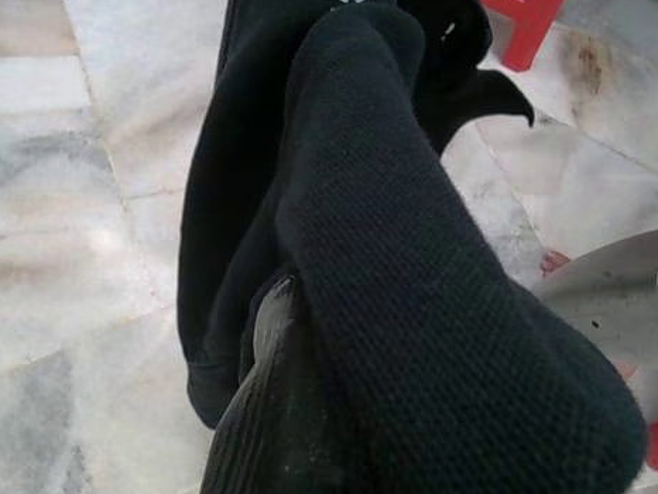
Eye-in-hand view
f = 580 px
16 inches — is pixel (21, 359) closer than that to the camera?
No
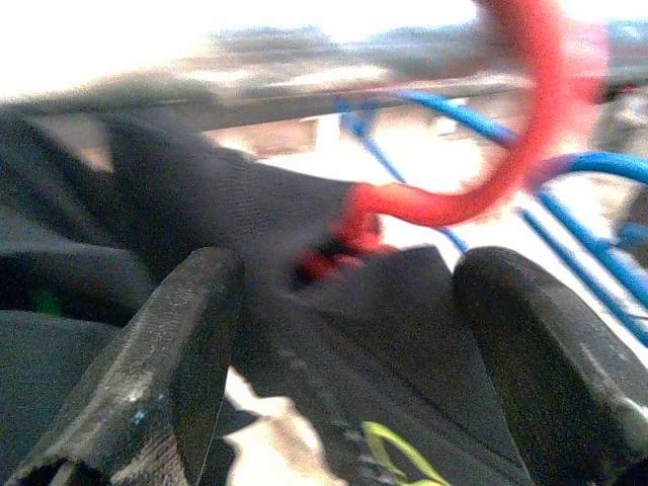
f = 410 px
5 inches — is pixel (511, 294) closer than that to the camera?
Yes
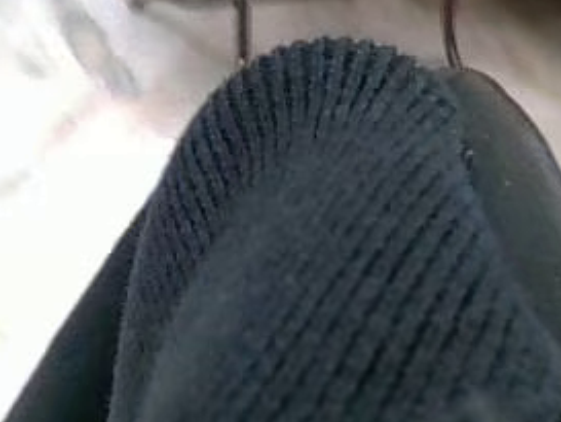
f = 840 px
5 inches — is pixel (253, 108) closer than that to the camera?
Yes
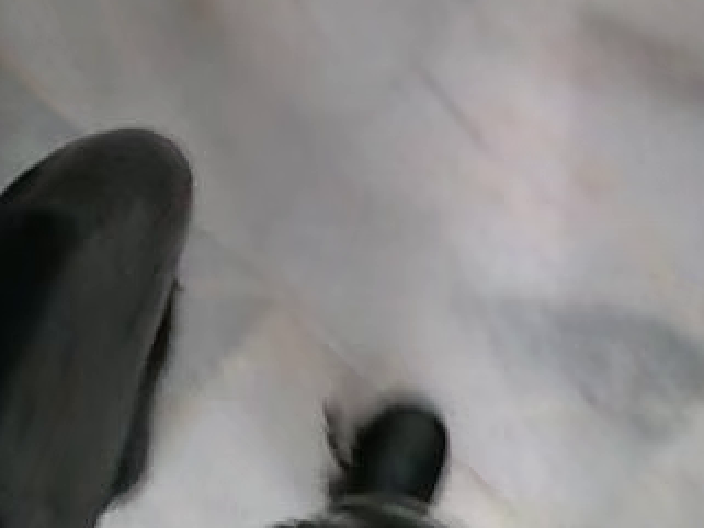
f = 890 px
56 inches — is pixel (663, 439) closer than that to the camera?
Yes
